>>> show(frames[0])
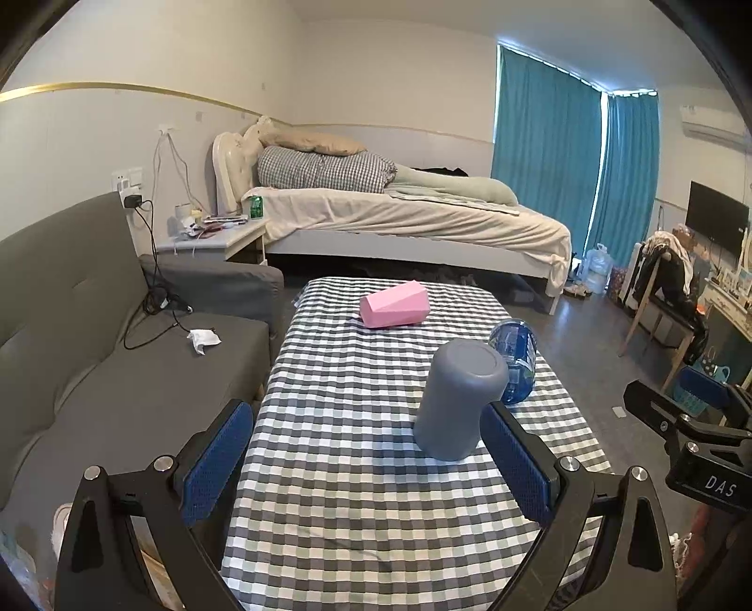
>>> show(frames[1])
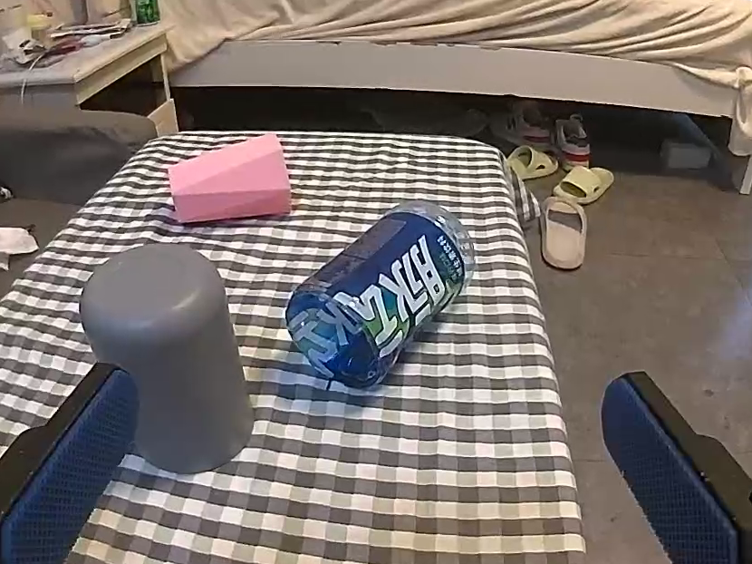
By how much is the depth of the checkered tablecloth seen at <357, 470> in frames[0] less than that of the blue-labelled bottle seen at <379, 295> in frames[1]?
5 centimetres.
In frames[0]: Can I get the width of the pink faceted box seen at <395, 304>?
6 centimetres.
